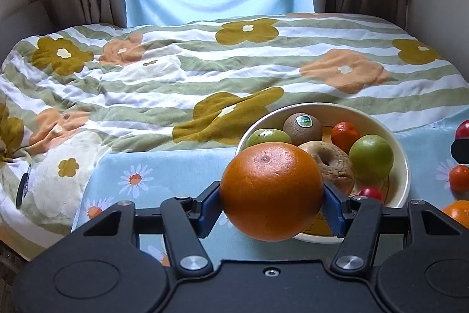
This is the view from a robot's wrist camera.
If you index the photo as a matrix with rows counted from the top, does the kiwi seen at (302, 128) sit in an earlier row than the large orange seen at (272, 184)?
yes

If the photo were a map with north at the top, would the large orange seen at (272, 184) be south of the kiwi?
yes

